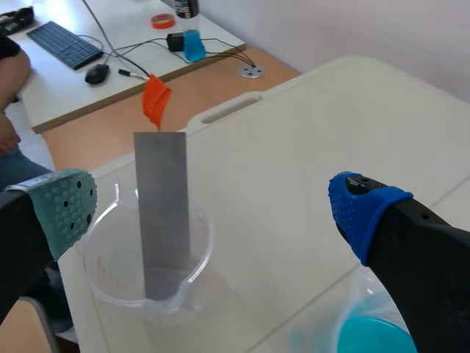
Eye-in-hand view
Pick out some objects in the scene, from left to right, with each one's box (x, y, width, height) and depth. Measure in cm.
black computer keyboard: [27, 21, 77, 49]; 96.5 cm
black computer mouse: [84, 64, 25, 21]; 85.4 cm
gray metal plate: [134, 132, 56, 168]; 22.0 cm
orange tape roll: [151, 14, 25, 15]; 107.8 cm
black power adapter: [166, 32, 18, 20]; 92.2 cm
clear plastic beaker: [287, 268, 129, 85]; 24.1 cm

